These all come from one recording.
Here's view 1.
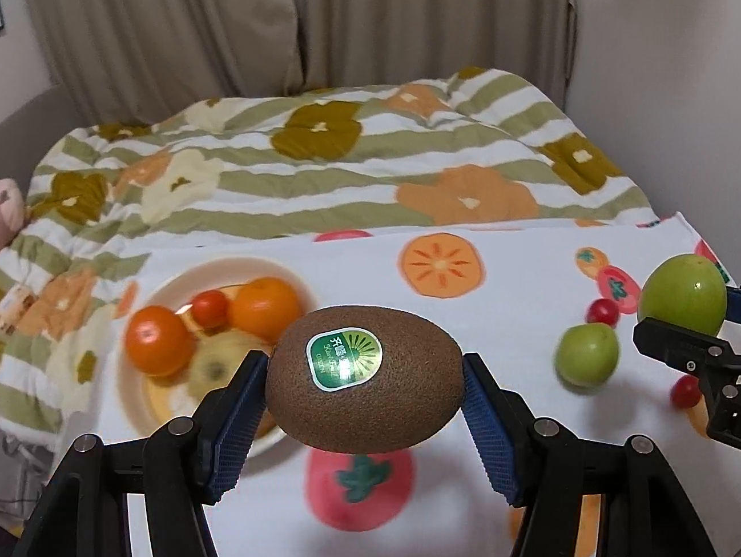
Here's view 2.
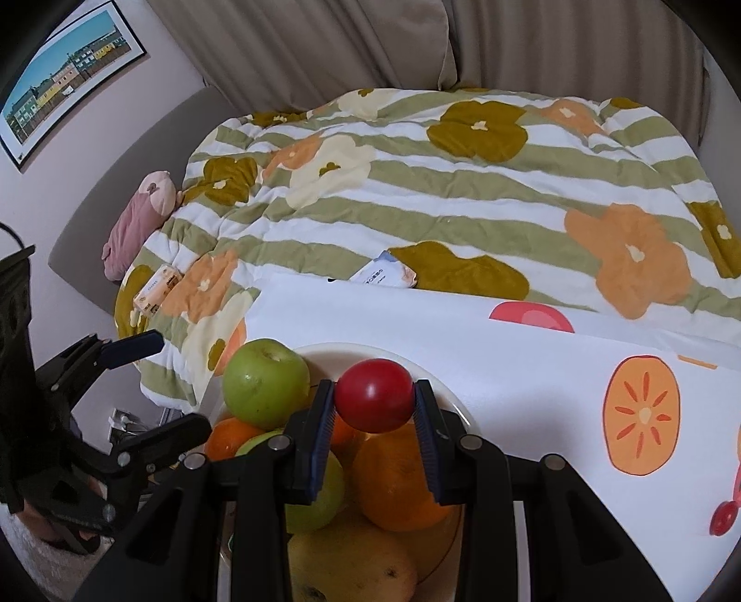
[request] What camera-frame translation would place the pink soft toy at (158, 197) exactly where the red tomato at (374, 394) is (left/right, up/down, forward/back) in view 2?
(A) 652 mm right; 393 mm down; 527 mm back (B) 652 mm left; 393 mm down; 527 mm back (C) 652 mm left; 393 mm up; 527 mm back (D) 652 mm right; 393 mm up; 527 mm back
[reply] A
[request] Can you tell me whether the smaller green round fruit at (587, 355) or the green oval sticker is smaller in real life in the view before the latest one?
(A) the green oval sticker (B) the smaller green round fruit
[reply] A
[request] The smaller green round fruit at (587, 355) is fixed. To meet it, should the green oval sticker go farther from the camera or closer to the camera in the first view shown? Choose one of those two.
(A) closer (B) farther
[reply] B
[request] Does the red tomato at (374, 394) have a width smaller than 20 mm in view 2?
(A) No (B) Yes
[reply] A
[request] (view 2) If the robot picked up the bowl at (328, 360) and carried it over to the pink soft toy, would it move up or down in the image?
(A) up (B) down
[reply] A
